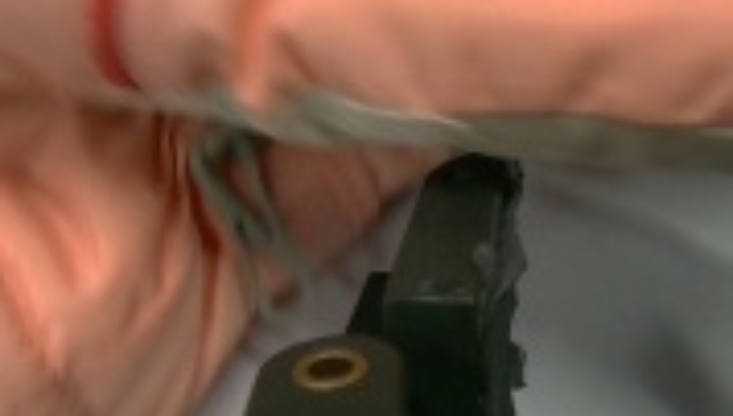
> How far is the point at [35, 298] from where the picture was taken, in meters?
Roughly 0.105 meters
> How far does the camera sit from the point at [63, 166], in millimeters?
Roughly 106 millimeters
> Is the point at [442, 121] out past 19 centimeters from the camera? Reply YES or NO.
NO
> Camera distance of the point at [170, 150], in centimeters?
Roughly 10.8 centimeters
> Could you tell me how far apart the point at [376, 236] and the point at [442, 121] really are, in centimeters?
Roughly 6.0 centimeters
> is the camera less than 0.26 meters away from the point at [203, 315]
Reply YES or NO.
YES
